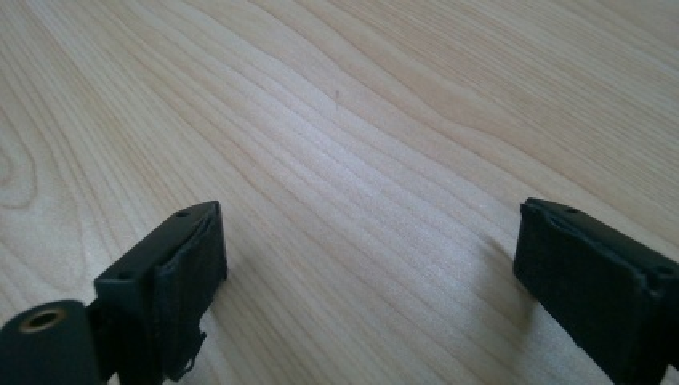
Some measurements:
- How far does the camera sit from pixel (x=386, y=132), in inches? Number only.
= 4.9
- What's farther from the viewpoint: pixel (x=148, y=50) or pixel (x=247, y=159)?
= pixel (x=148, y=50)
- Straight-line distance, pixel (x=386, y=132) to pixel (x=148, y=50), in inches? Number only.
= 4.1
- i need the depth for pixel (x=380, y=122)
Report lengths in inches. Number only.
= 5.0
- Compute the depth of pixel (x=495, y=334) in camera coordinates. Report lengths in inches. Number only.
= 3.7
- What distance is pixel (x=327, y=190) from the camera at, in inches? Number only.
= 4.5
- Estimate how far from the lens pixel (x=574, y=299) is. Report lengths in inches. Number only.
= 2.8
